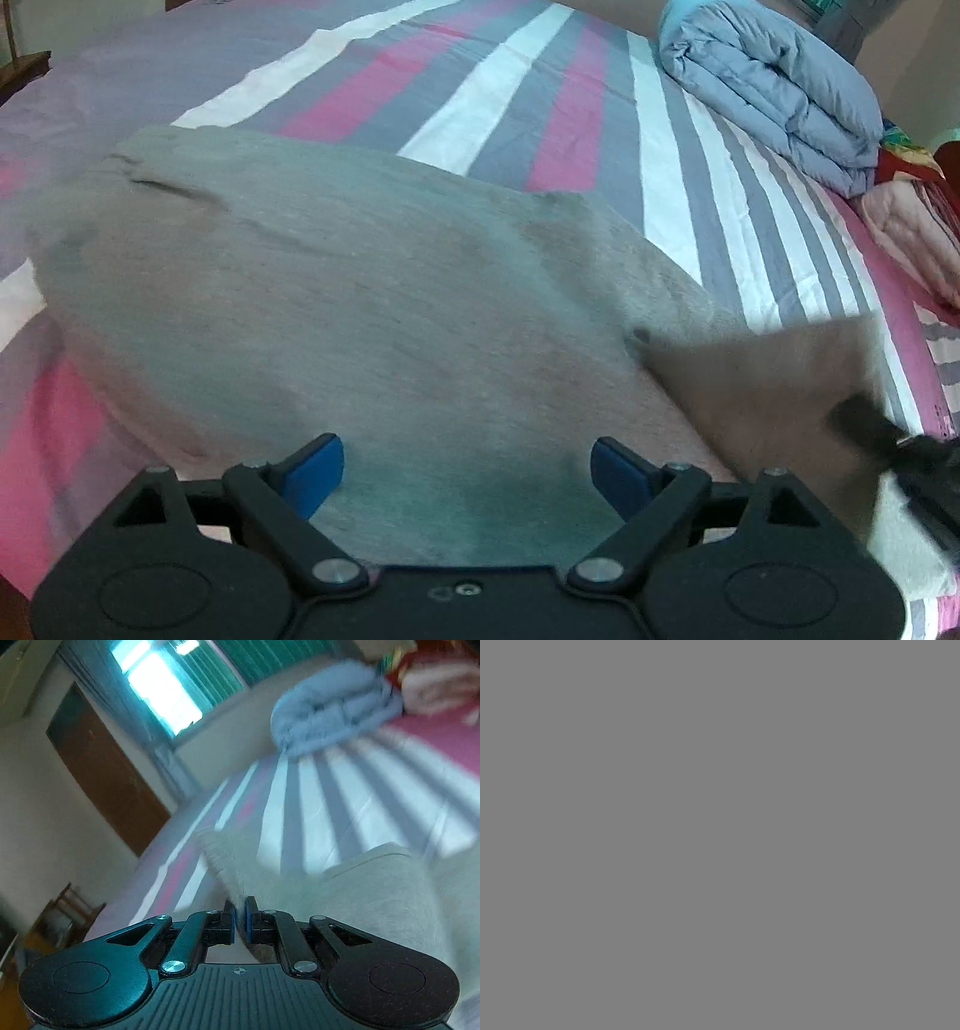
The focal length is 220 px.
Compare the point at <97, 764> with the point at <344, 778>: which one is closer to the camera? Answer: The point at <344, 778> is closest.
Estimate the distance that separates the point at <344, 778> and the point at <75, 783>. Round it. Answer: Close to 281cm.
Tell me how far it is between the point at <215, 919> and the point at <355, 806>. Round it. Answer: About 37cm apart.
